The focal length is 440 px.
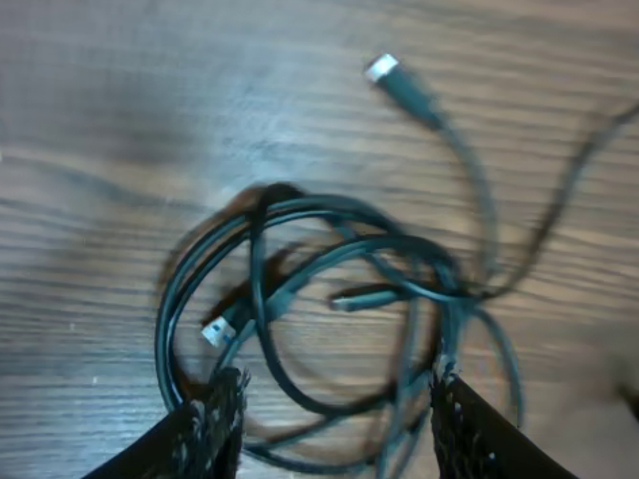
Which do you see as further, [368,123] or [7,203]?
[368,123]

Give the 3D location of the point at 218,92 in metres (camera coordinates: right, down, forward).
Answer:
(-0.038, -0.056, 0.170)

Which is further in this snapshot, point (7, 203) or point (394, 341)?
point (394, 341)

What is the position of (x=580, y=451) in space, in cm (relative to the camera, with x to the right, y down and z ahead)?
(16.3, 13.3, 26.4)

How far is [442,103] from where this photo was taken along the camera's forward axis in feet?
0.66

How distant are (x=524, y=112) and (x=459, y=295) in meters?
0.10

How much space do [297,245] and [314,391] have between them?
0.07m

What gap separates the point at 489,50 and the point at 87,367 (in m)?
0.22

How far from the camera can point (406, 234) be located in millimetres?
202

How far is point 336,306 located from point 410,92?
0.10m

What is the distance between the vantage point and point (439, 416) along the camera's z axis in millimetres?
89

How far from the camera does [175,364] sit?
0.18 m

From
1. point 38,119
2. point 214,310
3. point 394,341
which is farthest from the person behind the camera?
point 394,341

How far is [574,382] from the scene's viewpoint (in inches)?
9.96

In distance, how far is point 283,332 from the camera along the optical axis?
192 mm

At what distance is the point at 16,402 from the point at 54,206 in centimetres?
7.3

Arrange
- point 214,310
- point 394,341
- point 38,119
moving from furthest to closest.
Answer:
point 394,341
point 214,310
point 38,119

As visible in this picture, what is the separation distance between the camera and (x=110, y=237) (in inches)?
6.51

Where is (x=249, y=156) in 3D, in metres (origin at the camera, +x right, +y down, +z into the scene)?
(-0.027, -0.033, 0.176)

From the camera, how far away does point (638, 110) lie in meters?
0.24

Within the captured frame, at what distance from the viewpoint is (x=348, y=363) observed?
0.20 metres

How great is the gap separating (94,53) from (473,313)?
198mm

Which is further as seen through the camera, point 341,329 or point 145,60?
point 341,329
